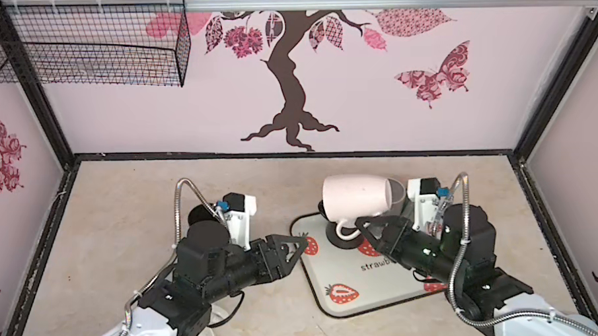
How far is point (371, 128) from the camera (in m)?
1.237
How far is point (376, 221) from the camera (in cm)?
78.3
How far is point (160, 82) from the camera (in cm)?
89.8
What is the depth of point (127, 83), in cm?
89.7
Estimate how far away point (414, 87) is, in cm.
115.5
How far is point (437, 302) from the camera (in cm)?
97.1
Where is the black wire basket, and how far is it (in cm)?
(150, 48), 83.0 cm
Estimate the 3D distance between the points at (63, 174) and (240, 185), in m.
0.472
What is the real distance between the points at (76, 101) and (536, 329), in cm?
104.1
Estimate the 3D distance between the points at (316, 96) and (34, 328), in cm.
79.7
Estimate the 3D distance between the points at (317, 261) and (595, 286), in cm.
59.7
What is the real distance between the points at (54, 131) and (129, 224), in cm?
30.5
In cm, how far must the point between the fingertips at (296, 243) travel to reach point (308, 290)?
21.6
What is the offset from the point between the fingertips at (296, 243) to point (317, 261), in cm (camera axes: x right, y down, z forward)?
5.7, 6.0, 24.8
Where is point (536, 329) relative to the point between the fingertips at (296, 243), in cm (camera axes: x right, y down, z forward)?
26.7, 7.7, -24.3
